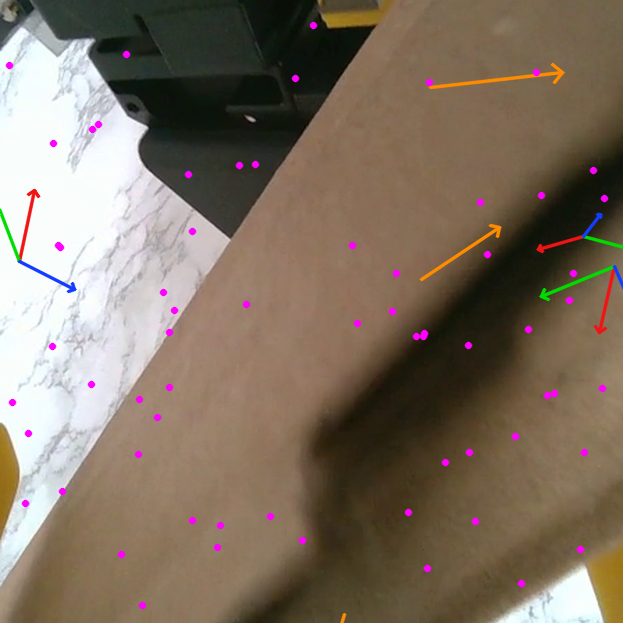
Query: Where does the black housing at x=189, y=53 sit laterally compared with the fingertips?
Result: 0.7 inches to the left
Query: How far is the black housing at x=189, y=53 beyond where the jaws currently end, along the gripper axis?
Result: 1.1 inches
